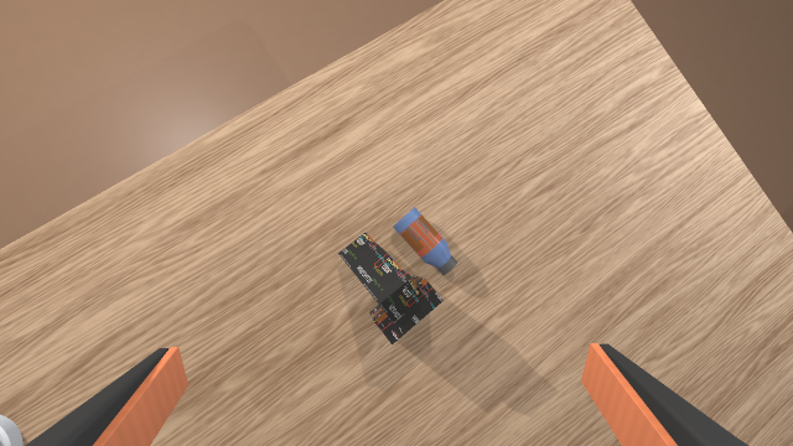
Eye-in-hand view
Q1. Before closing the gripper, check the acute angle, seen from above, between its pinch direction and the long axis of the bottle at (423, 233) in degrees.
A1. 48

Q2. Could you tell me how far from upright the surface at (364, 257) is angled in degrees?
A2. 37

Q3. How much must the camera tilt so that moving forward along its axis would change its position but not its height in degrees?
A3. 80

